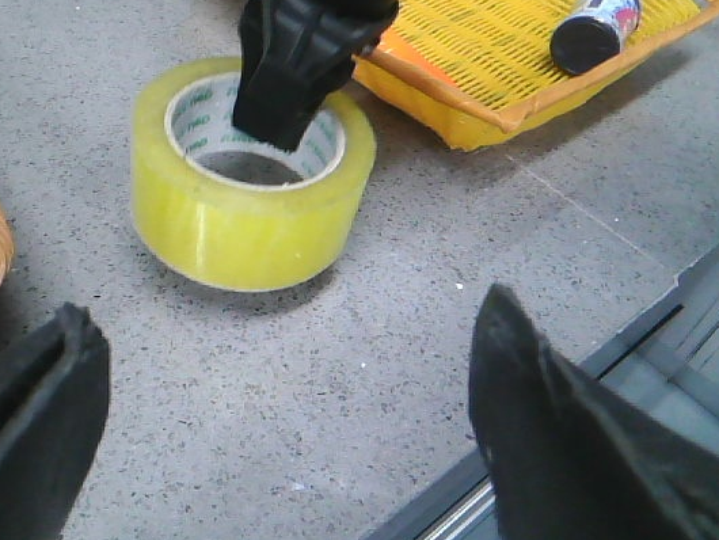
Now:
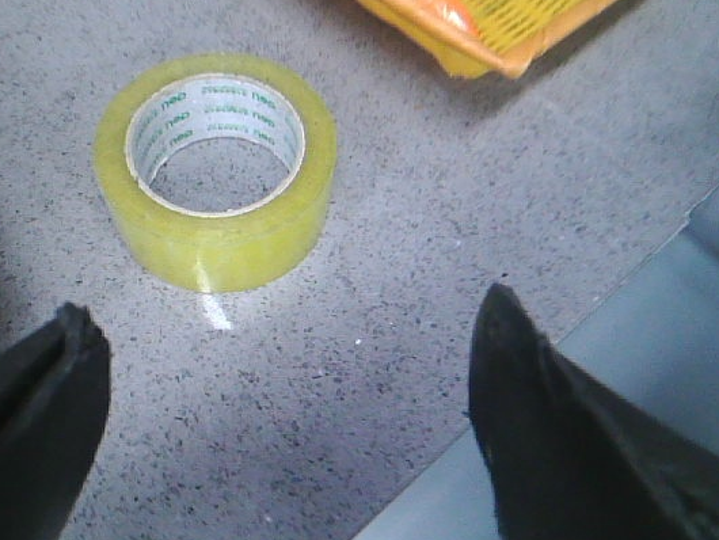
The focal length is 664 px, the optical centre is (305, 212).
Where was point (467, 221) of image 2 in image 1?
[468, 269]
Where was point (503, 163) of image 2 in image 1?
[502, 224]
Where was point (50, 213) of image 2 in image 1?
[76, 238]
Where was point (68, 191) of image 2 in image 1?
[95, 222]
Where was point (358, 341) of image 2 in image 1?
[363, 364]
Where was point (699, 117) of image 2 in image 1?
[681, 198]
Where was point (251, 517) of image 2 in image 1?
[250, 519]
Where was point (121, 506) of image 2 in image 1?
[117, 500]
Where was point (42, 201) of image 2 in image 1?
[70, 228]
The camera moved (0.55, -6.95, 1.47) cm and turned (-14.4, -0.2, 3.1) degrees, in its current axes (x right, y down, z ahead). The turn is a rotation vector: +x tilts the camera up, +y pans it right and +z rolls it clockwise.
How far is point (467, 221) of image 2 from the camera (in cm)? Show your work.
Same point in image 1: (468, 269)
Lens distortion: small
With the camera's turn undone = (468, 269) rotated by (14.4, 0.2, -3.1) degrees = (471, 92)
Disparity in y = 92 - 221 = -129 px
Pixels from centre = 92 - 212 = -120 px
Depth = (focal length * move down - pixels from centre * move ahead) / disparity = (664 * (-6.95) - (-120) * 1.47) / (-129) = (-4614.8 - (-176.4)) / (-129) = -4438.4 / (-129) = 34.4 cm
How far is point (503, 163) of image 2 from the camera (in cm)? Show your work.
Same point in image 1: (502, 224)
Lens distortion: small
With the camera's turn undone = (502, 224) rotated by (14.4, 0.2, -3.1) degrees = (506, 43)
Disparity in y = 43 - 163 = -120 px
Pixels from centre = 43 - 212 = -169 px
Depth = (focal length * move down - pixels from centre * move ahead) / disparity = (664 * (-6.95) - (-169) * 1.47) / (-120) = (-4614.8 - (-248.43)) / (-120) = -4366.37 / (-120) = 36.4 cm
